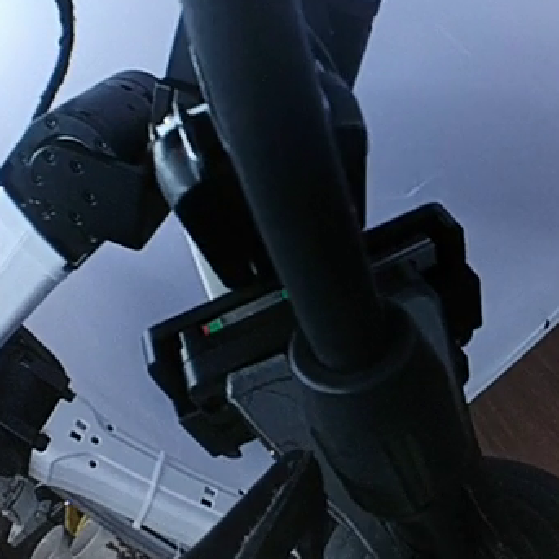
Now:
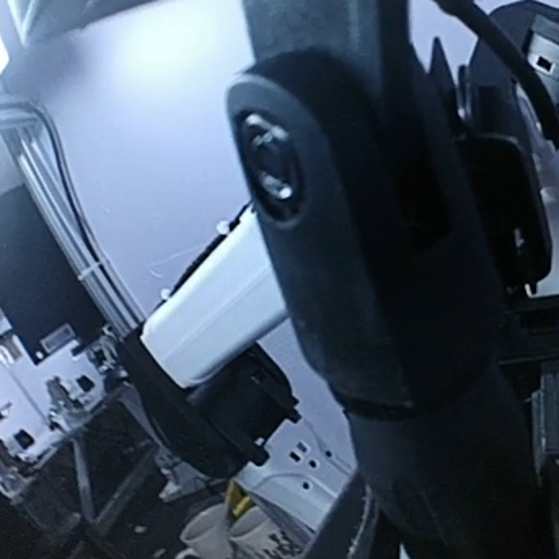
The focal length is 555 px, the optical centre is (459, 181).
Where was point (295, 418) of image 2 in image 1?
[70, 396]
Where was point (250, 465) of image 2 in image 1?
[34, 453]
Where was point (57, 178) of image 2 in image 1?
out of view
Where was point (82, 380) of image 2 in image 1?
out of view
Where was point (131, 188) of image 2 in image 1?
out of view
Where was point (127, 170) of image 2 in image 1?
out of view
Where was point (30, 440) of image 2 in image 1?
out of view
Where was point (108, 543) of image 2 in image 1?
out of view
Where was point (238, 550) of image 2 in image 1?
out of view
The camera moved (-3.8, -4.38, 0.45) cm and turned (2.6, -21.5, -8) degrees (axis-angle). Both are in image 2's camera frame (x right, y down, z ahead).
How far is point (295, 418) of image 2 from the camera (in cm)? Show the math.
In image 1: (70, 396)
Lens distortion: too large to triangulate
Depth ≈ 37.9 cm
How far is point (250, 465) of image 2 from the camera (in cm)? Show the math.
In image 1: (34, 453)
Lens distortion: too large to triangulate
Depth ≈ 33.9 cm
